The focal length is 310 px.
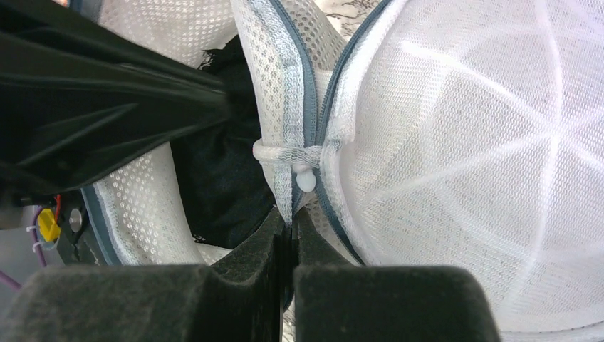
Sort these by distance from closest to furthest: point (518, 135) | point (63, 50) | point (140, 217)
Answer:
1. point (63, 50)
2. point (518, 135)
3. point (140, 217)

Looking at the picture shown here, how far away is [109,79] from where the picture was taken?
107 millimetres

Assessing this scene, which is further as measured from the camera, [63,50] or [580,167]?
[580,167]

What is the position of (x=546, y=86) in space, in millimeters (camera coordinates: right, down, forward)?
(99, -35, 125)

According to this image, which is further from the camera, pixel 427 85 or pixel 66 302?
pixel 427 85

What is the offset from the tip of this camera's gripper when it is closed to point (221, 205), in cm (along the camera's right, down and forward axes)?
(-5.3, 0.5, 7.1)

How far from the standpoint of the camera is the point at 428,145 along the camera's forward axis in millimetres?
123

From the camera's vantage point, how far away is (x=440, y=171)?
125 mm

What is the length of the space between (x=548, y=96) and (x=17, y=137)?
207 millimetres

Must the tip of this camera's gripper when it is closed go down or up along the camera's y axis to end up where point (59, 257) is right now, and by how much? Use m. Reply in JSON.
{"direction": "down", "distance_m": 0.097}

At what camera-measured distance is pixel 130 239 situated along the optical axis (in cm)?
15.9

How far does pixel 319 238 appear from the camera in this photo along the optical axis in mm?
100

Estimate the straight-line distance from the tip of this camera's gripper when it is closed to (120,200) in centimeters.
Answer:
8.8

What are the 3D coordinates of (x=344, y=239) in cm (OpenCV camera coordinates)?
(1.6, 2.6, 12.0)

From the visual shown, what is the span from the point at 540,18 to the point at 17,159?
20.7cm

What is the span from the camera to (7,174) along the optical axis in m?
0.115

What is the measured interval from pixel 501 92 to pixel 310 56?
0.254 feet

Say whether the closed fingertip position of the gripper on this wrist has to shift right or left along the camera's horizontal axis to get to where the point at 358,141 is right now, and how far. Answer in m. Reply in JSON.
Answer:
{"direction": "right", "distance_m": 0.028}

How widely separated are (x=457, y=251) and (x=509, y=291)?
3.3 cm

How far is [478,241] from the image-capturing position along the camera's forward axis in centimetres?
13.2

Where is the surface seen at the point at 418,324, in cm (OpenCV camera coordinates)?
(1.1, 1.5, 3.0)

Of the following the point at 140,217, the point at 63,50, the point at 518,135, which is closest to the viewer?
the point at 63,50

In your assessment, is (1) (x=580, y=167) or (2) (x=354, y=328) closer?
(2) (x=354, y=328)

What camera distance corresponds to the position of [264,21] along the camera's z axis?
12.2 centimetres

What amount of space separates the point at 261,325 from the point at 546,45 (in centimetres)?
14.7

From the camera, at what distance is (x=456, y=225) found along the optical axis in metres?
0.130

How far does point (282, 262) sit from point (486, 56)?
0.363ft
